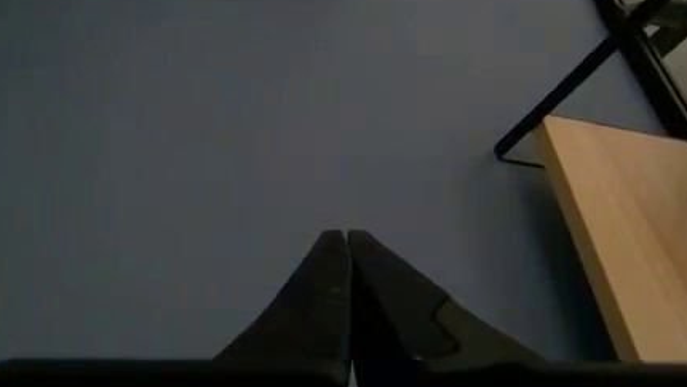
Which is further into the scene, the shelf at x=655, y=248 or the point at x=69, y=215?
shelf at x=655, y=248
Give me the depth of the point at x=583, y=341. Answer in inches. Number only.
12.4
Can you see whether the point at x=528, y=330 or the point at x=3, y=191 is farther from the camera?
point at x=528, y=330
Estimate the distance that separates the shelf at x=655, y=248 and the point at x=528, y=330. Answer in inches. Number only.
3.5
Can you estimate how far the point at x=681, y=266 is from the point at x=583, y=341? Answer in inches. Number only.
2.8
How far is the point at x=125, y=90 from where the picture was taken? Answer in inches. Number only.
11.0
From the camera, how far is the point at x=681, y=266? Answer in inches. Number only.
12.4
